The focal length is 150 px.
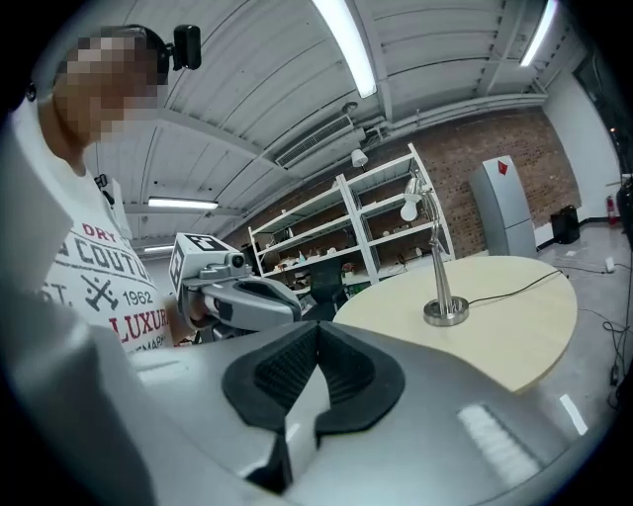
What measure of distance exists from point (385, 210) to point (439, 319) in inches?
81.47

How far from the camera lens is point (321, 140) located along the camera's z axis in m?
1.753

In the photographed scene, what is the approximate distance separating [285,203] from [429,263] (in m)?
2.718

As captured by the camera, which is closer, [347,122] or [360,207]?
[347,122]

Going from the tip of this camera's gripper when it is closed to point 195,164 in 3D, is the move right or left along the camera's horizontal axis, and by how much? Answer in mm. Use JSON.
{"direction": "left", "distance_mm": 1768}

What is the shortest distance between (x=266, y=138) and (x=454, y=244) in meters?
3.110

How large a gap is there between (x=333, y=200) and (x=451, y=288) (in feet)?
6.666

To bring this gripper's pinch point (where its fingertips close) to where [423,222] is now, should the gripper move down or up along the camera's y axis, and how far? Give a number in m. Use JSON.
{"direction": "up", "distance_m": 0.372}

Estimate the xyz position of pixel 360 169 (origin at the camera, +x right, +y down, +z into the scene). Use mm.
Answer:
(670, -1328, 2249)

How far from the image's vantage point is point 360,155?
164.8 centimetres

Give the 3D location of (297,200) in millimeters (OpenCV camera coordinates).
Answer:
(-450, -981, 2846)

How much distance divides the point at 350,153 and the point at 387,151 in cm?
59.8

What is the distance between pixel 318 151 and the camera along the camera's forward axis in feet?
6.383

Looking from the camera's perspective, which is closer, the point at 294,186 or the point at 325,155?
the point at 325,155

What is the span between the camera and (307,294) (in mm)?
1801

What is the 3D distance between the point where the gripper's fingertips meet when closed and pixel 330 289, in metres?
1.651

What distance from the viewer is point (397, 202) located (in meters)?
1.764

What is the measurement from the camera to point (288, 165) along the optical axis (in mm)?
2139

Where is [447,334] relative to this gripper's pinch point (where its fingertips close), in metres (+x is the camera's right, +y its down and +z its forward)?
(0.348, 0.175, 0.187)

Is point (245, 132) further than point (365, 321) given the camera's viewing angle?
Yes

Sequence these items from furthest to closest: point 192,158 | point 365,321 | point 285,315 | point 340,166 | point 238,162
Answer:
point 340,166
point 238,162
point 192,158
point 365,321
point 285,315

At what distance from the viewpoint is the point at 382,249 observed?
226.3 centimetres

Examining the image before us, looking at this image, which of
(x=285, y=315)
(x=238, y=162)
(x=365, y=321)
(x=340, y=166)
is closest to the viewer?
(x=285, y=315)

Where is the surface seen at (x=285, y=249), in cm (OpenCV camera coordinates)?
(-71.9, -0.1, 304.7)

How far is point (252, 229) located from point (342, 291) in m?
2.881

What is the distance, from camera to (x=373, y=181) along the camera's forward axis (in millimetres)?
1939

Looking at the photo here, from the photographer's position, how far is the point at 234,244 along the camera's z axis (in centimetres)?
394.2
